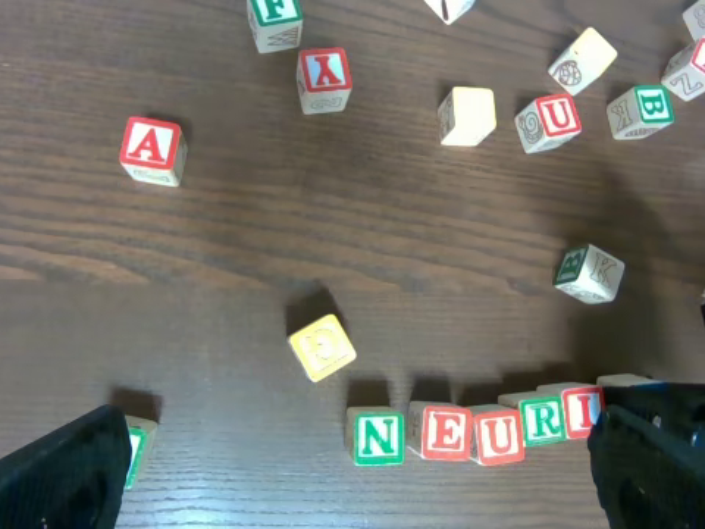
- Give me the depth of the spot at (96, 184).
- Approximately 29.8 centimeters
- what depth is the spot at (100, 494) at
- Approximately 8.7 centimeters
- Estimate how far from the lens the spot at (360, 445) is.
- Approximately 27.3 centimeters
- Roughly how far is the spot at (96, 184) from the spot at (360, 445) in the actual scene?
- Approximately 22.7 centimeters
- For the spot at (25, 416) and the spot at (616, 441), how much farther from the camera is the first?
- Approximately 18.8 centimeters
